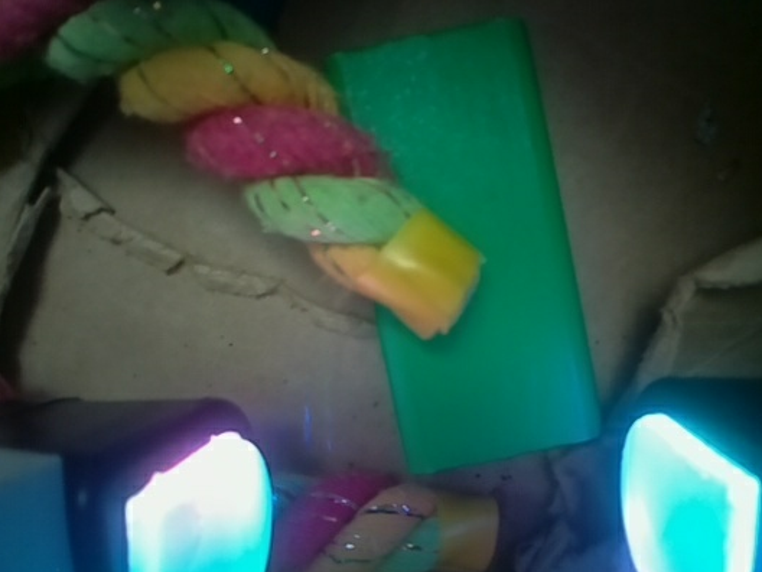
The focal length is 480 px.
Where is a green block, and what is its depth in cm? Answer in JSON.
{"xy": [494, 390], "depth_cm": 6.5}
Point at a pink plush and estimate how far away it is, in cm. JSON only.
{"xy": [253, 142], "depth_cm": 5.0}
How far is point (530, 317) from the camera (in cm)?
6.5
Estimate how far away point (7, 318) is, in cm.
7.6
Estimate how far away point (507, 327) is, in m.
0.07
